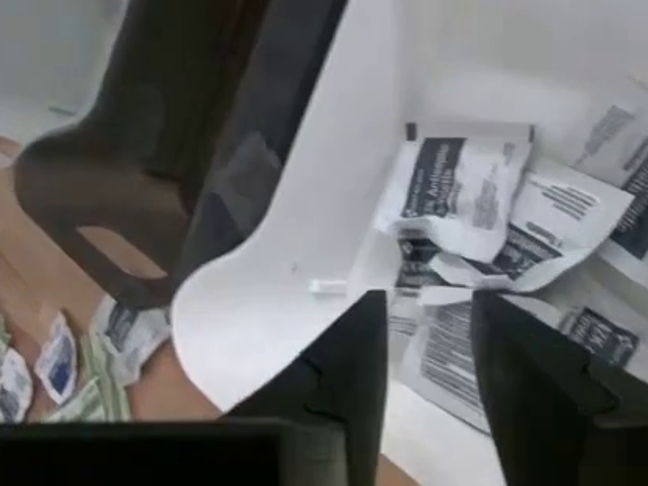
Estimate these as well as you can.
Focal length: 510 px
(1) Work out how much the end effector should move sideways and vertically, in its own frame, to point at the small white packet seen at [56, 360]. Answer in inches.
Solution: Left 9.3 in; down 6.0 in.
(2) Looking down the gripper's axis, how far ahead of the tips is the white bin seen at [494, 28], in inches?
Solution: 4.4 in.
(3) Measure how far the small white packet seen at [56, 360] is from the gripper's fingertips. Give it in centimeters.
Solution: 34.0 cm.
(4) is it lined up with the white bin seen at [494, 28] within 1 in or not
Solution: No.
